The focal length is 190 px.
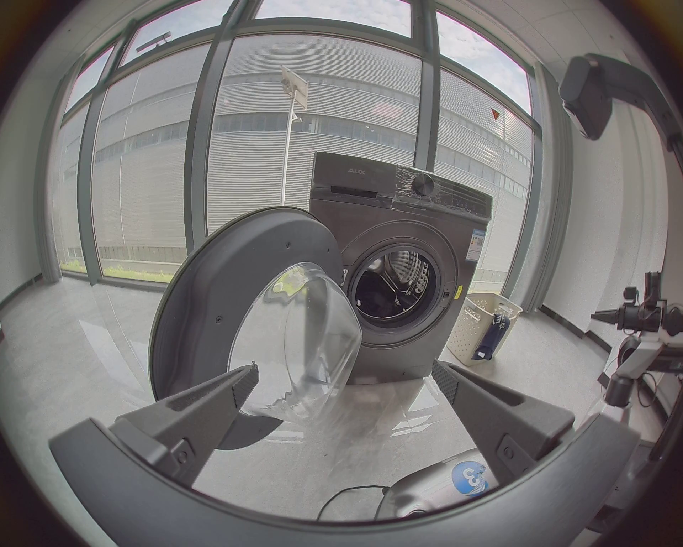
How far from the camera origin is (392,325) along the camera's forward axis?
0.65 meters

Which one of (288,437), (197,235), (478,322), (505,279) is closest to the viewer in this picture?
(288,437)

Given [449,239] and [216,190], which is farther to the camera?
[216,190]

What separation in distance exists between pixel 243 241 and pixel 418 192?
1.469 ft

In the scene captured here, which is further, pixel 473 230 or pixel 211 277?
pixel 473 230

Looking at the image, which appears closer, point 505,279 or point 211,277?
point 211,277

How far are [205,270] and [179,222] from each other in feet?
4.46

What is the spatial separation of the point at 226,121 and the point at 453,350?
2.04 metres

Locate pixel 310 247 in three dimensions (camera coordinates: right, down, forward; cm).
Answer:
(-5.1, -4.1, 29.3)

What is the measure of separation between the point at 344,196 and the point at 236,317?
0.38 meters

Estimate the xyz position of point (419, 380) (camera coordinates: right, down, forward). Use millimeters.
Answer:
(380, 522, 773)

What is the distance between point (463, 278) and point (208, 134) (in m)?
1.62

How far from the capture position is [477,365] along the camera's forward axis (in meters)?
0.85

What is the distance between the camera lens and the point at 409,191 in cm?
45.0

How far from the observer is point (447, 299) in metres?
0.61

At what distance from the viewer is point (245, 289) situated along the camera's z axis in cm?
19.2

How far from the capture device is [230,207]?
3.553 ft

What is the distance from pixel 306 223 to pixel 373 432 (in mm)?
724

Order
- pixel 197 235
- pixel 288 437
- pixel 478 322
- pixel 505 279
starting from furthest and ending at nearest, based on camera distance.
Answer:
1. pixel 505 279
2. pixel 197 235
3. pixel 478 322
4. pixel 288 437

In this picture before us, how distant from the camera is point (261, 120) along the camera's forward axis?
0.91m

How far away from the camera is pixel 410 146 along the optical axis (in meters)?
1.08

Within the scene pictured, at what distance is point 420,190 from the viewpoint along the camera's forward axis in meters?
0.44

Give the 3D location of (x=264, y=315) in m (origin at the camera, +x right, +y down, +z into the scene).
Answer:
(-0.099, 0.054, 0.224)
